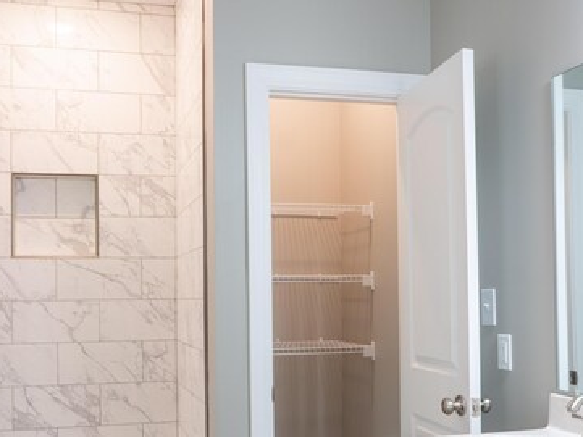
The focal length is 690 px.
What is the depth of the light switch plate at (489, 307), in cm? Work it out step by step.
Endpoints: (488, 288), (489, 326)
True size ≈ 13.3 cm
Apparent size = √((489 − 488)² + (326 − 288)²) = 38 px
Depth = focal length × true size / apparent size = 690 × 13.3 / 38 = 241.5 cm
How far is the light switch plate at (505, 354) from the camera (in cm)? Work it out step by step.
Endpoints: (504, 333), (505, 371)
True size ≈ 12.6 cm
Apparent size = √((505 − 504)² + (371 − 333)²) = 38 px
Depth = focal length × true size / apparent size = 690 × 12.6 / 38 = 228.8 cm
